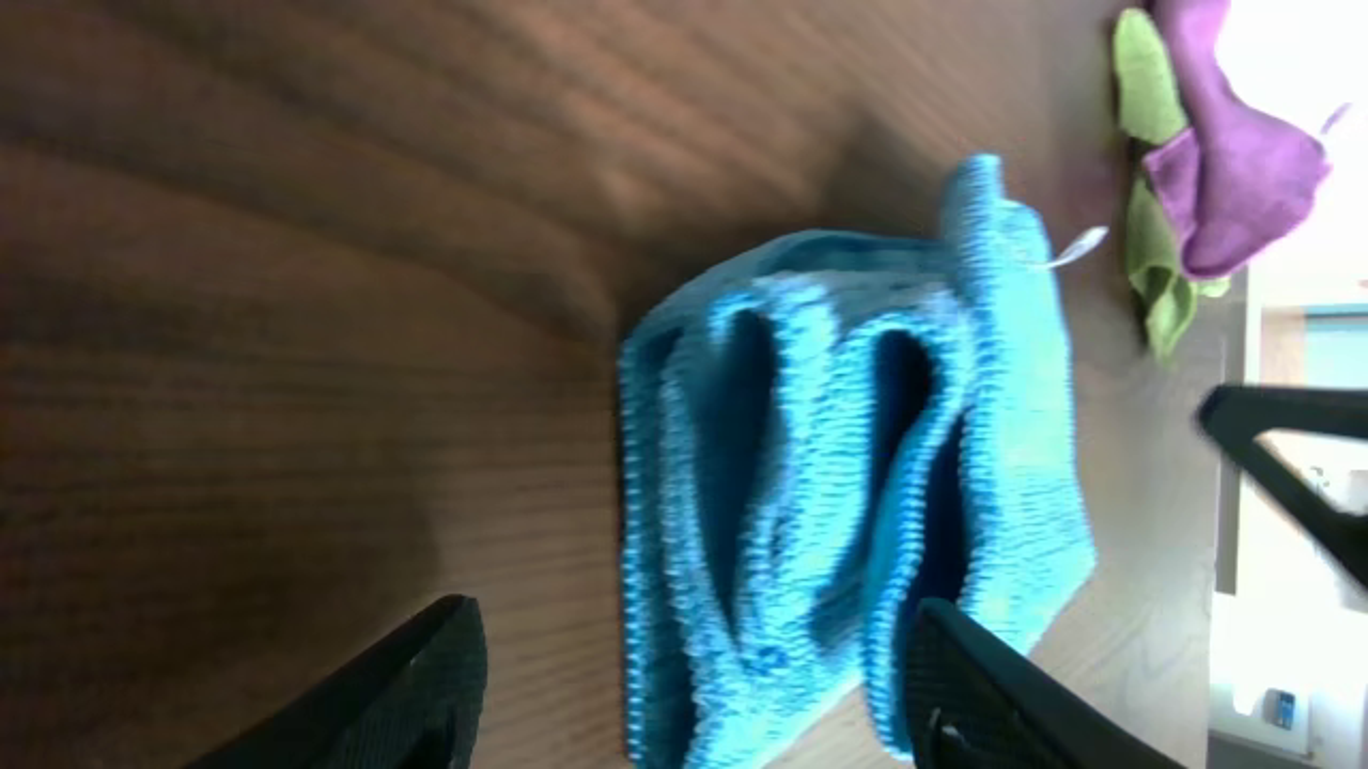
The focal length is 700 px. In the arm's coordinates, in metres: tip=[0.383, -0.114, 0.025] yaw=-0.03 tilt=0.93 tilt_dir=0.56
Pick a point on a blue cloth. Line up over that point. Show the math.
Blue cloth: at (843, 366)
Spot straight below the gripper: (528, 582)
Gap right in the picture ≈ 0.035 m
Gap up in the picture ≈ 0.037 m
Picture right, in the arm's axes = (cos(yaw), sin(yaw)) = (cos(-0.03), sin(-0.03)) = (1.000, -0.030)
Picture up, in the arm's axes = (-sin(yaw), cos(yaw)) = (0.030, 1.000)
Move = gap right * picture right + gap up * picture up = 0.035 * (1.000, -0.030) + 0.037 * (0.030, 1.000) = (0.036, 0.036) m
Target = tip + move = (0.383, -0.114) + (0.036, 0.036) = (0.419, -0.078) m
Distance to move = sqrt(0.036^2 + 0.036^2) = 0.051 m
Lined up to begin with (within 0.02 m)? 0.051 >= 0.02, so no
